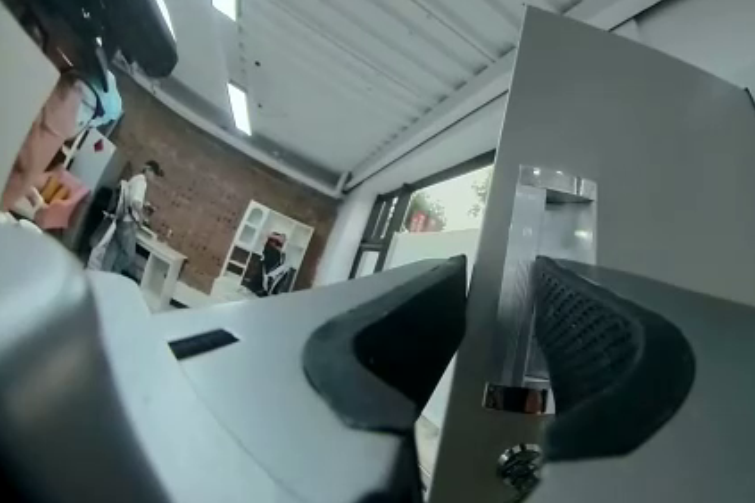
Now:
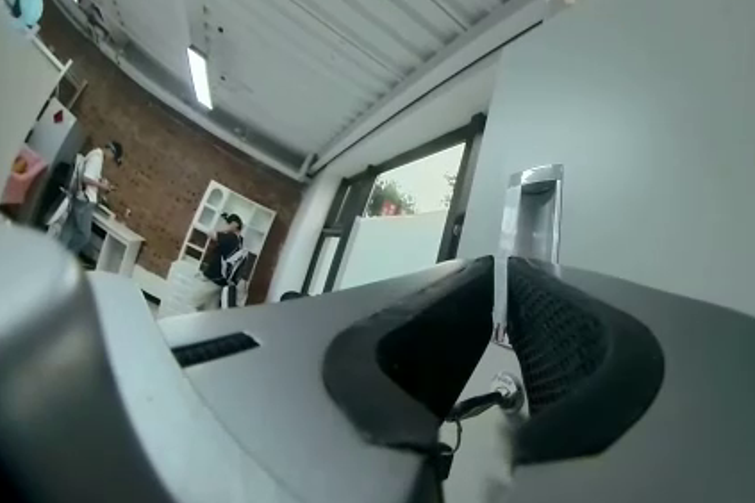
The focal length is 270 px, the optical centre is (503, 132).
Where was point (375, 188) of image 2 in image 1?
[411, 204]
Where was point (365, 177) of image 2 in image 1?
[400, 194]
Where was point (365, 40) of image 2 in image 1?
[398, 72]
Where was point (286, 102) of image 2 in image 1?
[322, 126]
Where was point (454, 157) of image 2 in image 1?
[487, 176]
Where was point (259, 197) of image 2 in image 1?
[297, 214]
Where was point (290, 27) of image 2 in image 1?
[326, 61]
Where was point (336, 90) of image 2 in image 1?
[371, 115]
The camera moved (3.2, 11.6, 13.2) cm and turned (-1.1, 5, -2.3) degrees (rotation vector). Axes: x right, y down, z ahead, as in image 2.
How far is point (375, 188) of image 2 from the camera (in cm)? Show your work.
In image 1: (411, 204)
Lens distortion: too large to triangulate
Depth by eye ≈ 254.7 cm
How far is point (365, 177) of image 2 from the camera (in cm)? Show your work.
In image 1: (400, 194)
Lens distortion: too large to triangulate
Depth by eye ≈ 276.2 cm
